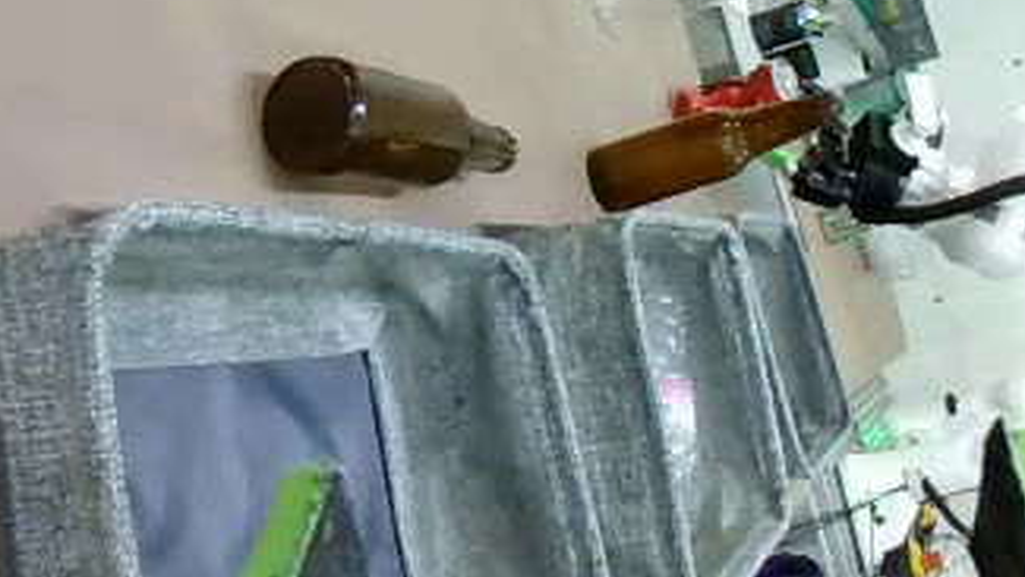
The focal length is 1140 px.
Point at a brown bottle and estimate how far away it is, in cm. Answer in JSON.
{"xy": [332, 118], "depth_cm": 49.0}
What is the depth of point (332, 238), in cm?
38.9
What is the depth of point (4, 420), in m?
0.280
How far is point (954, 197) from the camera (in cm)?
110.9
